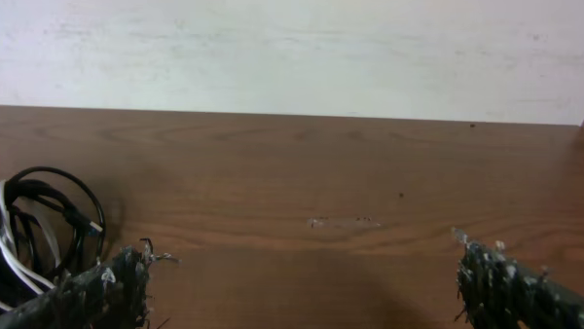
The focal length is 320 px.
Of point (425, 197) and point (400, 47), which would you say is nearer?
point (425, 197)

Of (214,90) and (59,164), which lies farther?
(214,90)

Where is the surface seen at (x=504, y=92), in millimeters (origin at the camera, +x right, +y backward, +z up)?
(403, -587, 136)

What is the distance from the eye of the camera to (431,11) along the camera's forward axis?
519mm

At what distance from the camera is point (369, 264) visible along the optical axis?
0.312 meters

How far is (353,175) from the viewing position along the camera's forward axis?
1.469ft

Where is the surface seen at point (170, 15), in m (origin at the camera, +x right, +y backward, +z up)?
(-0.206, -0.532, 0.254)

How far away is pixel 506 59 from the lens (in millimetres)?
556

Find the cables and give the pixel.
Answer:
[36, 232]

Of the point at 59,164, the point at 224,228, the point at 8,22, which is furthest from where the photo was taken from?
the point at 8,22

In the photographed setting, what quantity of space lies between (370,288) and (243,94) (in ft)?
1.412

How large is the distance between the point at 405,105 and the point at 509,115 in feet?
0.690

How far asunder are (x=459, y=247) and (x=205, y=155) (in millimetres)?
360

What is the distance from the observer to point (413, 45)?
0.548 meters

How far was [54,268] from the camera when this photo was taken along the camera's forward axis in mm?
298

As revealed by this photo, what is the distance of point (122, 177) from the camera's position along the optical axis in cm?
42.6

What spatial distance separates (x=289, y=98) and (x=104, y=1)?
1.154 ft

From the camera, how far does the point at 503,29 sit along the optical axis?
1.739 ft
